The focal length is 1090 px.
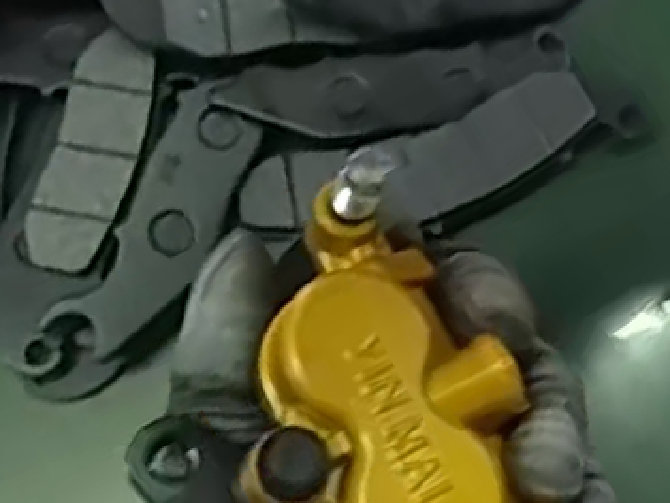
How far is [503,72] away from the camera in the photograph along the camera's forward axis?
32.2 centimetres

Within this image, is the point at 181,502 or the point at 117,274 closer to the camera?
the point at 181,502

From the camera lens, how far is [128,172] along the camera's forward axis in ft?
1.032

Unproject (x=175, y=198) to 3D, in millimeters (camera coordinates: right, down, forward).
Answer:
(-45, -15, 315)

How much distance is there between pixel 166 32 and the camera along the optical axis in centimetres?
30.9

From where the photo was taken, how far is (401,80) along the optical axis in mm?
321

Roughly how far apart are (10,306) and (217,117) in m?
0.077

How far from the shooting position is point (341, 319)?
214 millimetres

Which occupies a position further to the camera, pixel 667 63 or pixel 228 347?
pixel 667 63

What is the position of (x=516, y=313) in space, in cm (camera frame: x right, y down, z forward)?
(3.8, 1.3, 23.0)

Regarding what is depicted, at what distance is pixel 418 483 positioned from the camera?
0.205 meters

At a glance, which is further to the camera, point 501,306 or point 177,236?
point 177,236

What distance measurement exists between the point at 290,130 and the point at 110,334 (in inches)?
2.99

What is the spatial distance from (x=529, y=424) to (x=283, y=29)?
0.477ft

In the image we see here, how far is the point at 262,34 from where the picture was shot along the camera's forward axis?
31.5 centimetres

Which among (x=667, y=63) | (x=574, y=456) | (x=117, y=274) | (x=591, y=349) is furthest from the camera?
(x=591, y=349)

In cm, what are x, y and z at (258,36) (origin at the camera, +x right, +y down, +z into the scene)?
(-2.2, -6.2, 31.5)

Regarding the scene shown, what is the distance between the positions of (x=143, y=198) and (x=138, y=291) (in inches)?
1.03

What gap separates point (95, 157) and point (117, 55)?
3.1cm

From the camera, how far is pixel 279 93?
1.053 ft

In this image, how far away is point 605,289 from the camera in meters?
0.542

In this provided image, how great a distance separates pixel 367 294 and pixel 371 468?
34mm

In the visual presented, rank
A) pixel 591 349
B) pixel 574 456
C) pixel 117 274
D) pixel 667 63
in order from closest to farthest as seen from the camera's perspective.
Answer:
pixel 574 456 → pixel 117 274 → pixel 667 63 → pixel 591 349
